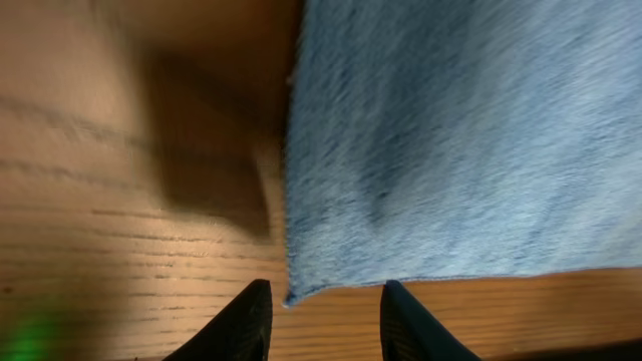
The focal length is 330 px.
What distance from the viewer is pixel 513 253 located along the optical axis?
0.496 ft

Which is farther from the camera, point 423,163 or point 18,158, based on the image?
point 423,163

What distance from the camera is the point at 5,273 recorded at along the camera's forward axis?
9.0 cm

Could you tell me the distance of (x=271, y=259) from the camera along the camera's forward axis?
0.114 metres

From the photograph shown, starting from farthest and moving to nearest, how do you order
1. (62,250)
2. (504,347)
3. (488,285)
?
(504,347) → (488,285) → (62,250)

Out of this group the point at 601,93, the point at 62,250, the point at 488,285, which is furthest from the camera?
the point at 488,285

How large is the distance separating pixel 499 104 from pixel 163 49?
0.100 metres

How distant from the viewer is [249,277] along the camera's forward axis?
115 millimetres

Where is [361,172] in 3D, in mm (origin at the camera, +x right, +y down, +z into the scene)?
(12, -3, 105)

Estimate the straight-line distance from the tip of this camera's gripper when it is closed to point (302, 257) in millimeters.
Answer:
23

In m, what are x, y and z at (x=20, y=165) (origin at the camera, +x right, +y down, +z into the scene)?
(-0.073, -0.004, 0.078)

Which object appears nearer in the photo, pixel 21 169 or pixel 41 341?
pixel 21 169

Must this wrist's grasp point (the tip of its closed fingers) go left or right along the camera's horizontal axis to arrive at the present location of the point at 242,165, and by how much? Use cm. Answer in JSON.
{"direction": "left", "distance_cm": 2.2}

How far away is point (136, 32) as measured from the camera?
0.071 m

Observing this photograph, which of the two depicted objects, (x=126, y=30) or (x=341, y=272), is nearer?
(x=126, y=30)

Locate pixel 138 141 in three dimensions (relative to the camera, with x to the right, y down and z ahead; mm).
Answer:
(-47, -10, 83)

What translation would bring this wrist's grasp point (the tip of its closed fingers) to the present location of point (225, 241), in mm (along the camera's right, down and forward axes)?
(-31, -14, 9)

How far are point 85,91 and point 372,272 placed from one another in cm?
10.9

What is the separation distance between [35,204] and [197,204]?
3.9 cm

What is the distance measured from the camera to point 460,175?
0.118 metres

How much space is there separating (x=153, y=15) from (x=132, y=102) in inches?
0.82

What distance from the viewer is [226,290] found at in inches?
4.53

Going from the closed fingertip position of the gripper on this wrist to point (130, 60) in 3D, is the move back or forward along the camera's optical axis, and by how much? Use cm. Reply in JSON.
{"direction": "back", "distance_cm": 2.2}

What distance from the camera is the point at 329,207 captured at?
0.357 feet

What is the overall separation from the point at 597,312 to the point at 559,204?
0.125 m

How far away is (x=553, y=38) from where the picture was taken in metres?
0.100
